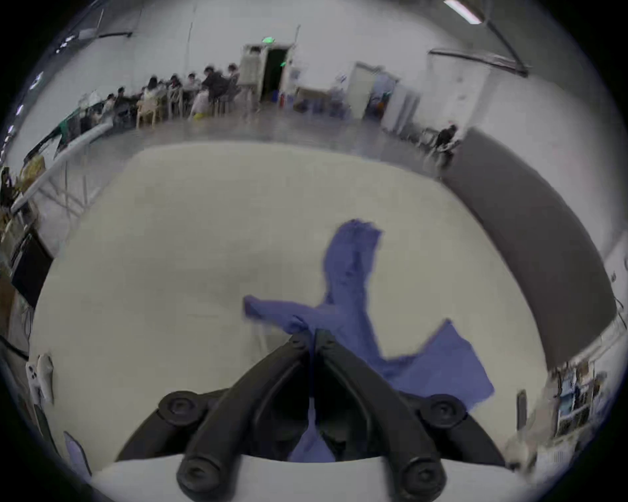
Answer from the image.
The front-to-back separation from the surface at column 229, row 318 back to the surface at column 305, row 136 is 2.42 m.
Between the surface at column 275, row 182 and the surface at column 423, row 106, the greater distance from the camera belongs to the surface at column 423, row 106.
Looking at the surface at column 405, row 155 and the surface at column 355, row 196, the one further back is the surface at column 405, row 155.
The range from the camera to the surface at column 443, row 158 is 3.68 m.
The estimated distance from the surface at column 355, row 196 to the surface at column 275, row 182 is 0.28 m.
